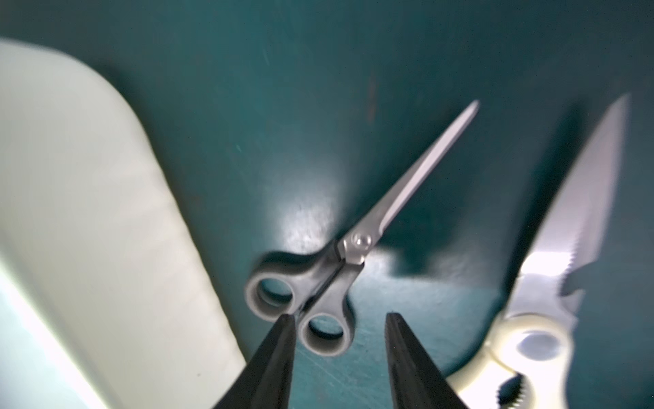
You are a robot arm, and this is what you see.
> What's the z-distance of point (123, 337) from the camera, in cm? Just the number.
9
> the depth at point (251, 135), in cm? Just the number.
11
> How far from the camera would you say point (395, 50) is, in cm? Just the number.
8
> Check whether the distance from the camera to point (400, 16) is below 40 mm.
No.
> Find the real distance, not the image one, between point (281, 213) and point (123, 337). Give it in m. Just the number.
0.07
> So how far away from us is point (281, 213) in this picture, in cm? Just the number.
12
